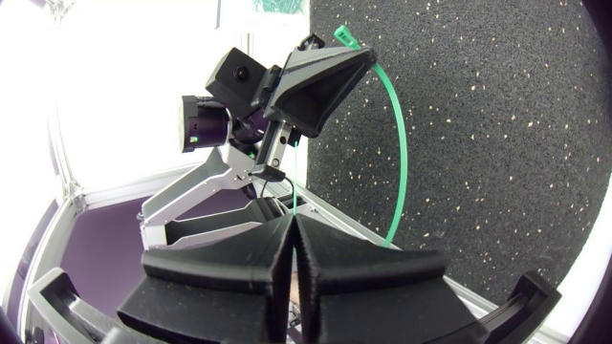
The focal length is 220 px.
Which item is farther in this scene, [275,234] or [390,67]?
[390,67]

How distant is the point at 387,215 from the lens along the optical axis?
357 mm

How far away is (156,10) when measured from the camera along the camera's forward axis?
0.48 metres

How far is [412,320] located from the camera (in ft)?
0.09

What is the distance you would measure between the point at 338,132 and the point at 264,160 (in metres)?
0.28

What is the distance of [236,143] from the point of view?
264mm

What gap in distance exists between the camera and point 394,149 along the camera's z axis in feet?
1.06

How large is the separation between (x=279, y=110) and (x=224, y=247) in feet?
0.41

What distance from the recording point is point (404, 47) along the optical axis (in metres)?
0.26

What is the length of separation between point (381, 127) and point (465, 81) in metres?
0.16

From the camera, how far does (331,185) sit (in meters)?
0.48

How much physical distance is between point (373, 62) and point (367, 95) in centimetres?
23.4

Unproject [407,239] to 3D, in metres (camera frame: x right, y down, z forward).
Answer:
(0.192, 0.136, 0.325)

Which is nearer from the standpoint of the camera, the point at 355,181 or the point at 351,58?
the point at 351,58

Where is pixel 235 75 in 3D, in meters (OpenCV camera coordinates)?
(-0.055, -0.077, 0.180)

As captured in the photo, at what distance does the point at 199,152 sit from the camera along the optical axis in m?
0.76
